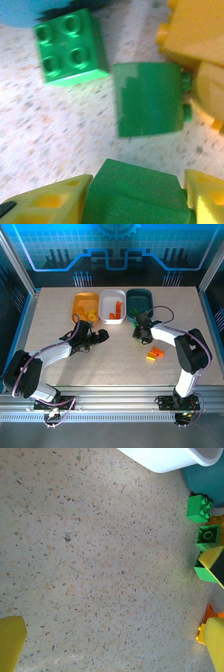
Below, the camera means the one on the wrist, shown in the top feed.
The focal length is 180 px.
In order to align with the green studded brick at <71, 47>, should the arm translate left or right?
left
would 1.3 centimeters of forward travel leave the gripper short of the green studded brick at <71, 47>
yes
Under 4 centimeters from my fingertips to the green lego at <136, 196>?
yes
